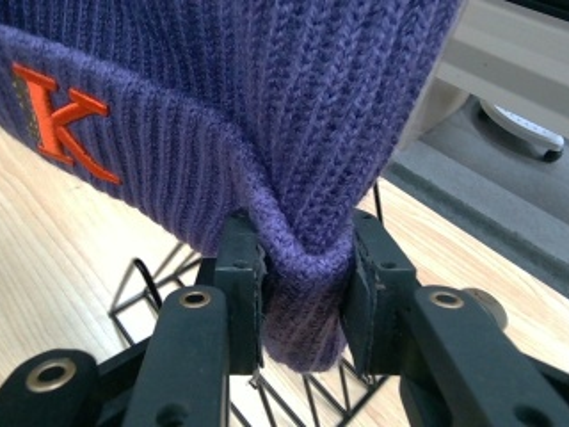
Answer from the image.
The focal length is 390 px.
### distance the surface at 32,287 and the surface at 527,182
roughly 1.64 meters

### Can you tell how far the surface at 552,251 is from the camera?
roughly 1.27 meters

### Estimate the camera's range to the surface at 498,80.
roughly 1.21 meters

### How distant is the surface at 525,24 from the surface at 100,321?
roughly 1.28 meters

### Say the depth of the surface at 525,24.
roughly 1.09 meters

